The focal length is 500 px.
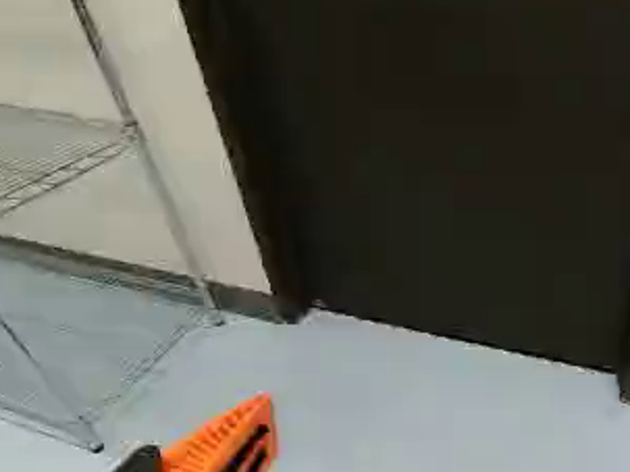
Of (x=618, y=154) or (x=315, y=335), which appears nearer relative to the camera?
(x=618, y=154)

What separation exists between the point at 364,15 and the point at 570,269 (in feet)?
2.129

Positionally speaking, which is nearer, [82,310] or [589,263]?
[589,263]

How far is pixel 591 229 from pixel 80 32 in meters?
1.130

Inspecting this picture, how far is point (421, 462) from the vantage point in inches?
39.20

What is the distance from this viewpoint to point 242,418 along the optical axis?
16.4 centimetres

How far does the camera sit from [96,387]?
1.389 metres

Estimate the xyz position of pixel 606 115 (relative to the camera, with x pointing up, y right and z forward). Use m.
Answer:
(0.223, 0.506, 0.803)

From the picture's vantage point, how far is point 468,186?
1028 millimetres

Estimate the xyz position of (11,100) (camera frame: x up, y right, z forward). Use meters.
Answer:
(0.311, -0.691, 1.499)

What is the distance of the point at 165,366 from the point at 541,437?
95.8 centimetres

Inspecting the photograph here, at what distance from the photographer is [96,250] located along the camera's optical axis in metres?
1.730

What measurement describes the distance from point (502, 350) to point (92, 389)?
1014mm

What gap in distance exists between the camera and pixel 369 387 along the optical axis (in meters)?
1.197

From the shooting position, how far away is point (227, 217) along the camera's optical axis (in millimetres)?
1387

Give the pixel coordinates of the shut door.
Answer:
[433, 88]

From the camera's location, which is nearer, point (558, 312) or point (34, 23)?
point (558, 312)

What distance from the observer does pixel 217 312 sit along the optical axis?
59.86 inches
